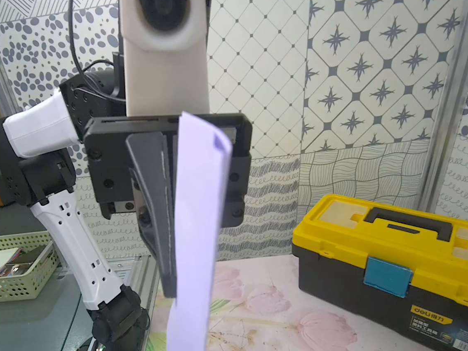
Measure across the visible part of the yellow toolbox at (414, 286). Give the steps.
Physical size ≈ 21.8 cm
Edges: (395, 330), (445, 217)
Size in pixels = √((445 − 395)² + (330 − 217)²) = 124 px
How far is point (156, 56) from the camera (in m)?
0.14
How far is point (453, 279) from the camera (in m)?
0.43
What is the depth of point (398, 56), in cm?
60.6
